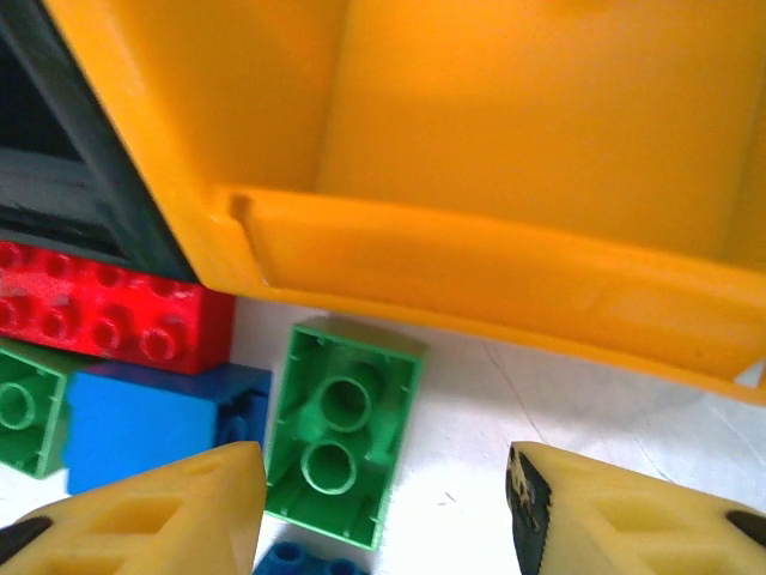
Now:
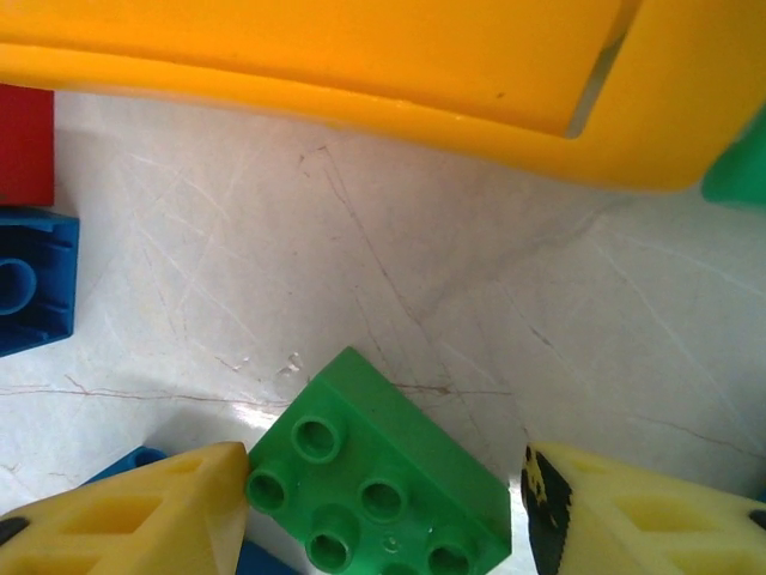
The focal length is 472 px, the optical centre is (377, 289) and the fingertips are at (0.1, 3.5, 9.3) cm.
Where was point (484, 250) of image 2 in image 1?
[617, 407]
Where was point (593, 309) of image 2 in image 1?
[709, 454]
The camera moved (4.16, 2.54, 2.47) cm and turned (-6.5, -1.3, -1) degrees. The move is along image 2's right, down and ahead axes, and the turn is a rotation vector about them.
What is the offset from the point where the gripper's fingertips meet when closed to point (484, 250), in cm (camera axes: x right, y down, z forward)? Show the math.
Match in image 1: (617, 407)
Lens distortion: small
Corrected for the turn = (617, 407) rotated by (6.5, 1.3, 1) degrees = (624, 357)
Parallax in x = 624 - 484 = 140 px
Pixels from centre = 624 - 377 = 247 px
Depth = (focal length * move right - pixels from centre * move ahead) / parallax = (472 * 4.16 - 247 * 2.47) / 140 = (1963.52 - 610.09) / 140 = 1353.43 / 140 = 9.7 cm
Right of the camera = (x - centre x) * depth / focal length = (484 - 377) * 9.7 / 472 = 2.2 cm
Down from the camera = (y - centre y) * depth / focal length = (250 - 289) * 9.7 / 472 = -0.8 cm
From the fingertips = (right, down, depth) - fingertips = (2.2, -0.8, 9.7) - (0.1, 3.5, 9.3) = (2.1, -4.3, 0.4) cm
Would closing now pinch that exact spot? no
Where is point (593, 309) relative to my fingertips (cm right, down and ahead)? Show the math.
Match in image 1: (709, 454)
Lens distortion: small
Corrected for the turn = (709, 454) rotated by (6.5, 1.3, 1) degrees = (711, 404)
Parallax in x = 711 - 593 = 118 px
Pixels from centre = 711 - 377 = 334 px
Depth = (focal length * move right - pixels from centre * move ahead) / parallax = (472 * 4.16 - 334 * 2.47) / 118 = (1963.52 - 824.98) / 118 = 1138.54 / 118 = 9.6 cm
Right of the camera = (x - centre x) * depth / focal length = (593 - 377) * 9.6 / 472 = 4.4 cm
Down from the camera = (y - centre y) * depth / focal length = (309 - 289) * 9.6 / 472 = 0.4 cm
From the fingertips = (right, down, depth) - fingertips = (4.4, 0.4, 9.6) - (0.1, 3.5, 9.3) = (4.3, -3.1, 0.3) cm
Would closing now pinch that exact spot? no
